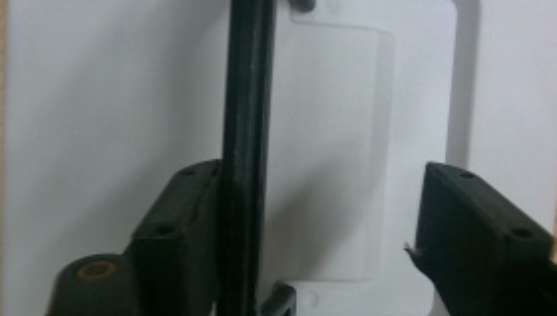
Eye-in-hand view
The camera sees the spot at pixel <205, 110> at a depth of 15.0 cm.
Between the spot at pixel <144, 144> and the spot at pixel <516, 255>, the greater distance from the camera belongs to the spot at pixel <144, 144>.
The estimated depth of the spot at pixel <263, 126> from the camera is 8.7 cm.
